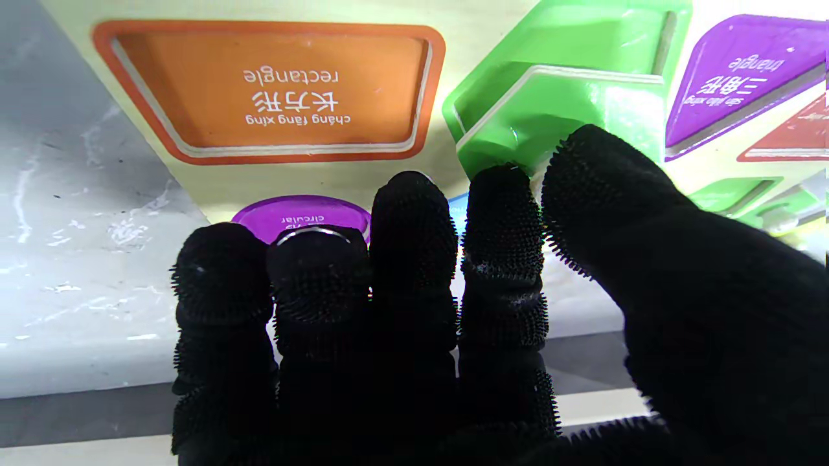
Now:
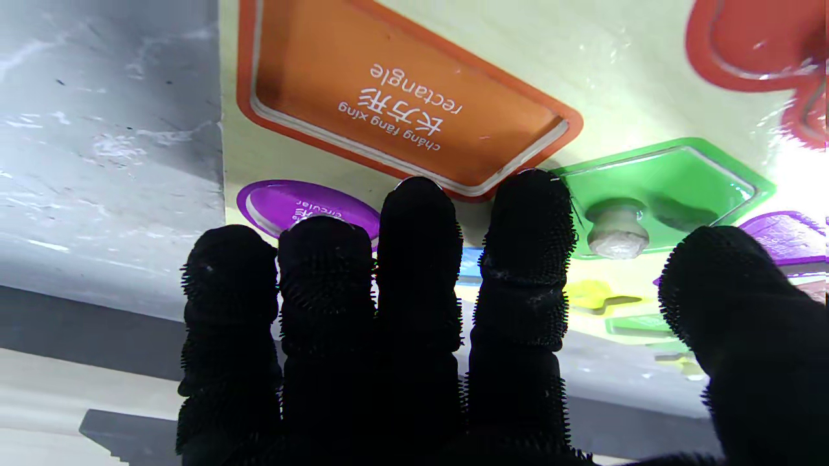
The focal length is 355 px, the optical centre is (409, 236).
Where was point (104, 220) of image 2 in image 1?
[162, 298]
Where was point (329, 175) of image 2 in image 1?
[281, 183]
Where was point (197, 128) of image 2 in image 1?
[166, 189]
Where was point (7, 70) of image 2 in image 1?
[21, 203]
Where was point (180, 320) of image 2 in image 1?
hidden
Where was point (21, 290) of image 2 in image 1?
[147, 384]
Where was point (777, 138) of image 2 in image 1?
out of view
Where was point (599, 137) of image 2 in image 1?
[465, 39]
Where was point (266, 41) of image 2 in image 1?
[155, 93]
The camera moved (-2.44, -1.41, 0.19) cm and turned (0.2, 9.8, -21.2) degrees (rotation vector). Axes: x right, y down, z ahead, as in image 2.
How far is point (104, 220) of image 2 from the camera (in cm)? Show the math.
Match in image 1: (162, 298)
Lens distortion: small
Corrected for the turn = (162, 298) rotated by (-0.2, -9.8, 21.2) degrees = (52, 189)
Parallax in x = 52 − 104 = -52 px
Pixels from centre = 52 − 409 = -357 px
Depth = (focal length × move right − pixels from centre × move ahead) ÷ parallax = (355 × (-2.44) − (-357) × 0.19) ÷ (-52) = (-866.2 − (-67.83)) ÷ (-52) = -798.37 ÷ (-52) = 15.4 cm
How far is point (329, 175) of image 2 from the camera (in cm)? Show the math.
Match in image 1: (281, 183)
Lens distortion: small
Corrected for the turn = (281, 183) rotated by (-0.2, -9.8, 21.2) degrees = (240, 123)
Parallax in x = 240 − 329 = -89 px
Pixels from centre = 240 − 409 = -169 px
Depth = (focal length × move right − pixels from centre × move ahead) ÷ parallax = (355 × (-2.44) − (-169) × 0.19) ÷ (-89) = (-866.2 − (-32.11)) ÷ (-89) = -834.09 ÷ (-89) = 9.4 cm
